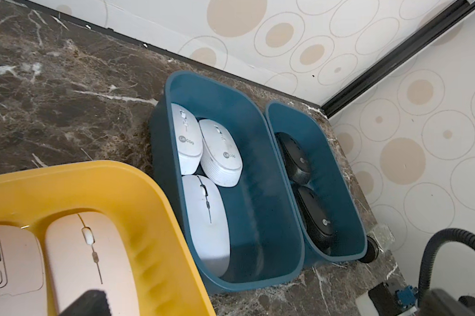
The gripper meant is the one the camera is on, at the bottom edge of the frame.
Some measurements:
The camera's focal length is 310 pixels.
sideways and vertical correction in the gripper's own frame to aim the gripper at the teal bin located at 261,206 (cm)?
left 0.1 centimeters and down 18.8 centimeters

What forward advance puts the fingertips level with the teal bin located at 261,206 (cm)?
26.9 centimeters

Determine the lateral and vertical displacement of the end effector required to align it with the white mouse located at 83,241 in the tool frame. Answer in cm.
left 14.1 centimeters and down 9.8 centimeters

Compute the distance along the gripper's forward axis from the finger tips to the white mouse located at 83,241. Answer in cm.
12.1 centimeters

